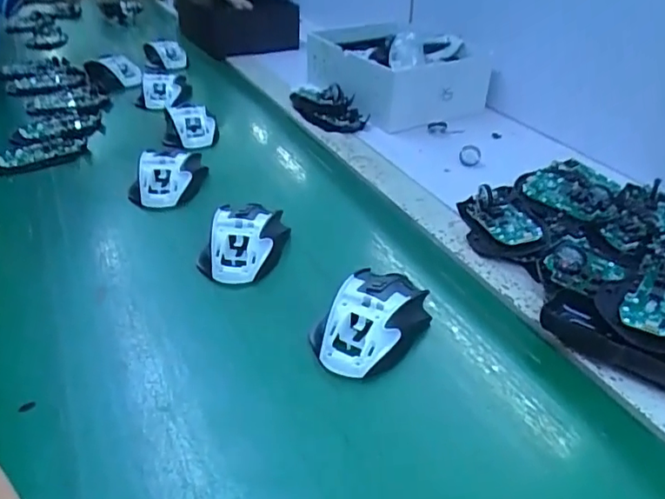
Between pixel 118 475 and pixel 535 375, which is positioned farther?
pixel 535 375

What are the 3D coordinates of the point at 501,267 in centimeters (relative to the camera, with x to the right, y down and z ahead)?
(15.9, 1.7, 51.7)

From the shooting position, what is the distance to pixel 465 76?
800 millimetres

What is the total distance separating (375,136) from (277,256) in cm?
33.3

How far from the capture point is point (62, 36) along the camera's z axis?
1.138 m

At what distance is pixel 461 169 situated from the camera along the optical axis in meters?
0.702

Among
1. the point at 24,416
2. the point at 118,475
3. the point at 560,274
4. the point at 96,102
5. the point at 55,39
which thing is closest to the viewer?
the point at 118,475

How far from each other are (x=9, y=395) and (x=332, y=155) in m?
0.470

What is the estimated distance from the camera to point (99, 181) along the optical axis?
644 mm

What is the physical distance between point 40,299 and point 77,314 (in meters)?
0.046

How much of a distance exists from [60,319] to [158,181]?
0.654 ft

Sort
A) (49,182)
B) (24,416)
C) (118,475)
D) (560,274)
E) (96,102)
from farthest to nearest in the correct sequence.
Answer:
(96,102) > (49,182) > (560,274) > (24,416) > (118,475)

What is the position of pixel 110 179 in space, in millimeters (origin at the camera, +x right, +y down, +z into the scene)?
(-258, -82, 640)

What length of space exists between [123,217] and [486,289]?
0.378 meters

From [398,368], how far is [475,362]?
58 mm

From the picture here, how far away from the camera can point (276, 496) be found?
327 millimetres

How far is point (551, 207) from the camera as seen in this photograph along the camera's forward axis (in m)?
0.587

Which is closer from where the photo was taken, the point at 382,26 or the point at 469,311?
the point at 469,311

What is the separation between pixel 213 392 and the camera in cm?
39.2

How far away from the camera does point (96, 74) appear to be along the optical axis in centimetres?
90.9

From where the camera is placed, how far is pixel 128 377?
401mm

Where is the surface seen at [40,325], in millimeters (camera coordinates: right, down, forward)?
(-241, 63, 453)

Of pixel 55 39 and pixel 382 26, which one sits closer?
pixel 382 26
